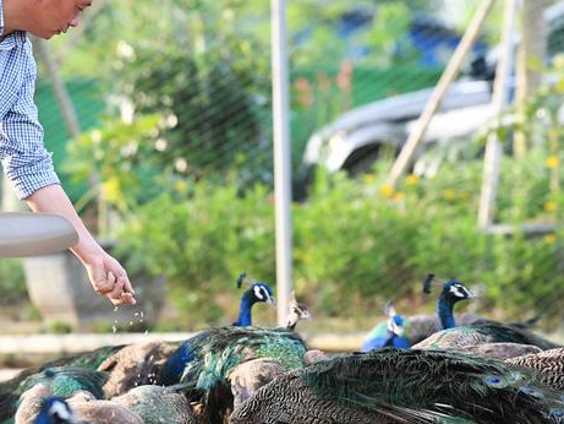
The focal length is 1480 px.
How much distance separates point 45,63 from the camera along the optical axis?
1017cm

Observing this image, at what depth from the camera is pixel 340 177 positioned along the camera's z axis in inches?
403

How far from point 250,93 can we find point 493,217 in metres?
2.27

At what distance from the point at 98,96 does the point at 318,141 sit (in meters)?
1.87

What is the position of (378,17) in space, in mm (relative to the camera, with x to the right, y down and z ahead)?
(1352, -2719, 20824)

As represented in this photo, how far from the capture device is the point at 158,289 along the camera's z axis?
994 centimetres

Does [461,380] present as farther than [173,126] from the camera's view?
No

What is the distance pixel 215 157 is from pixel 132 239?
4.78 feet

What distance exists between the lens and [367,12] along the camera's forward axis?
88.0 feet

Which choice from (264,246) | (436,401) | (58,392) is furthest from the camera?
(264,246)

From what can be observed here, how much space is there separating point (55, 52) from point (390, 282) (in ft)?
20.0

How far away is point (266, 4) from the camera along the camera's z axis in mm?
23898

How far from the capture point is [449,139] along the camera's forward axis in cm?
1074

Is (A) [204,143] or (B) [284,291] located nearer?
(B) [284,291]

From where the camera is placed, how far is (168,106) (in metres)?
10.8

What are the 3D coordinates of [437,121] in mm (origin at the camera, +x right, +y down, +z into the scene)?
(1197, -694, 11499)

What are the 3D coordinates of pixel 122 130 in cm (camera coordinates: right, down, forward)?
(-110, -56, 1017)

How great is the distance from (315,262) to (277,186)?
4.66ft

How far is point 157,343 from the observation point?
236 inches

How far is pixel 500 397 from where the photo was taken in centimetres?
460

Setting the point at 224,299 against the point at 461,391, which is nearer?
the point at 461,391

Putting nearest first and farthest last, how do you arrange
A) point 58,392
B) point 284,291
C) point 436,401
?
point 436,401
point 58,392
point 284,291

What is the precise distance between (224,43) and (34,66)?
684cm
